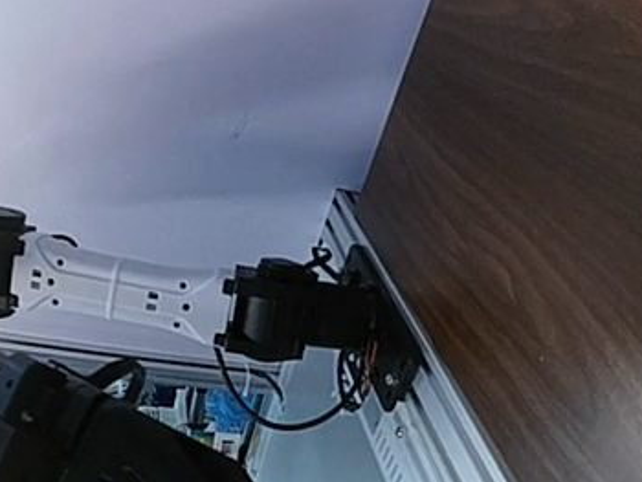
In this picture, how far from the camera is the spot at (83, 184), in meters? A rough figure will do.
About 0.69 meters.
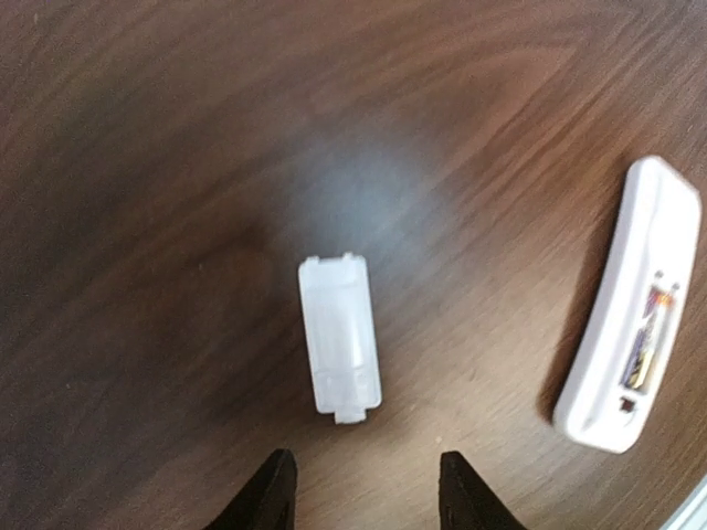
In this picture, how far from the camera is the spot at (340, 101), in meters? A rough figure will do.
About 0.14 meters.
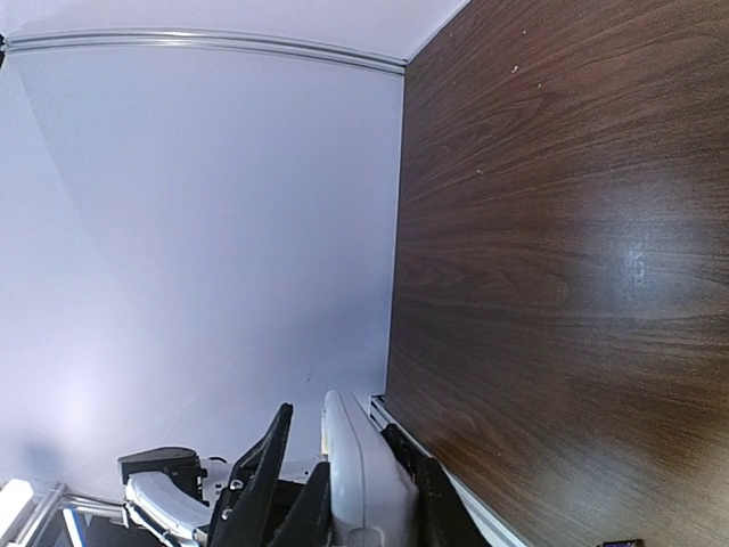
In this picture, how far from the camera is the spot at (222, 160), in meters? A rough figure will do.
About 0.68 meters.
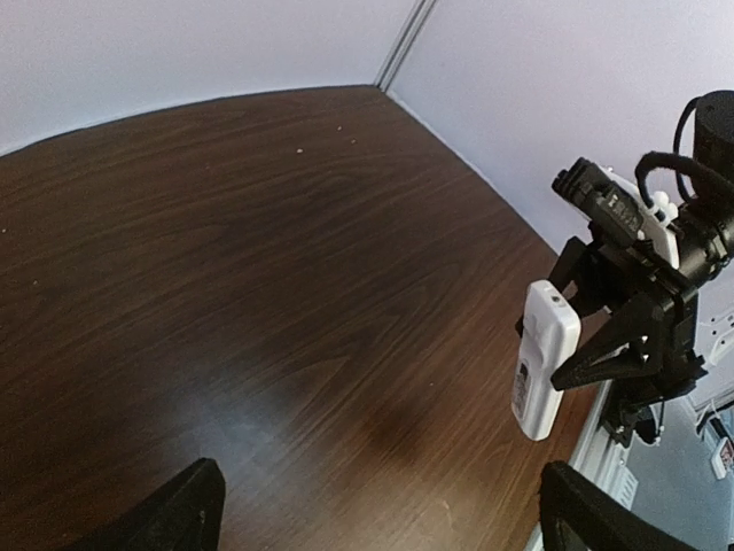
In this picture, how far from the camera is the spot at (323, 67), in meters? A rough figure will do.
About 0.65 meters.
